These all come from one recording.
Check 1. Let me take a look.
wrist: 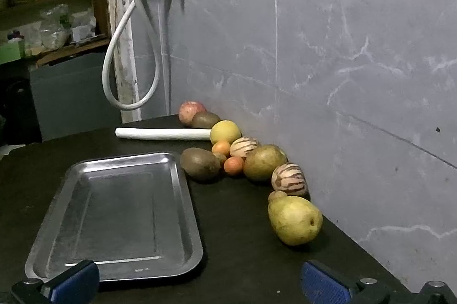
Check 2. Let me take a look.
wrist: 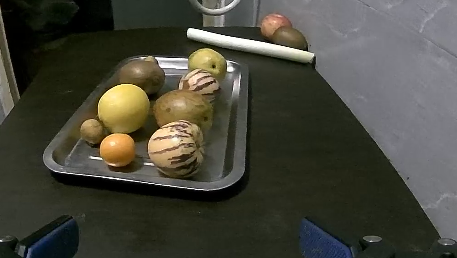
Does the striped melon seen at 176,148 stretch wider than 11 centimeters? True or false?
false

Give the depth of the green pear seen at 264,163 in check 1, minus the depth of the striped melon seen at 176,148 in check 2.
14.8 centimeters

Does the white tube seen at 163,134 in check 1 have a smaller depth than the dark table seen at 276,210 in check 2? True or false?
false

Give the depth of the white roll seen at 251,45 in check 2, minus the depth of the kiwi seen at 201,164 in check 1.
12.0 centimeters

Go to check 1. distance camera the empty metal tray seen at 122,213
42.3 centimeters

